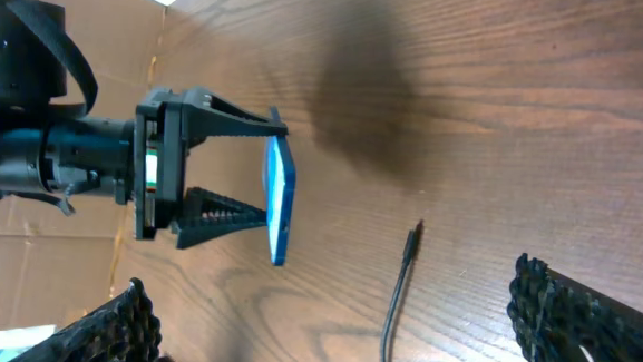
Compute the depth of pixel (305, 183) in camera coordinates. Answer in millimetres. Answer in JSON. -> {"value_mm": 427}
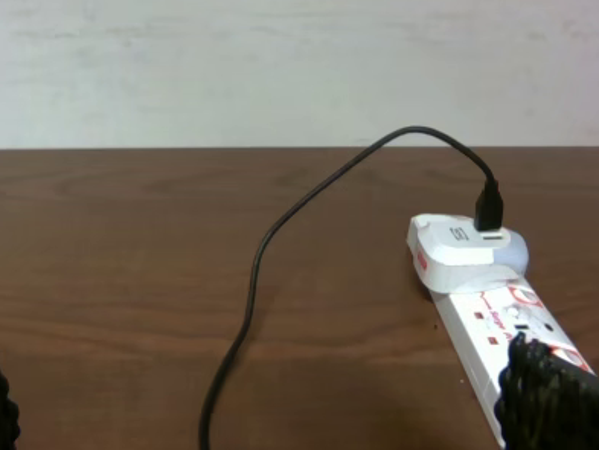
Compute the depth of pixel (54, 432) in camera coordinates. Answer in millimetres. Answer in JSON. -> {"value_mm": 264}
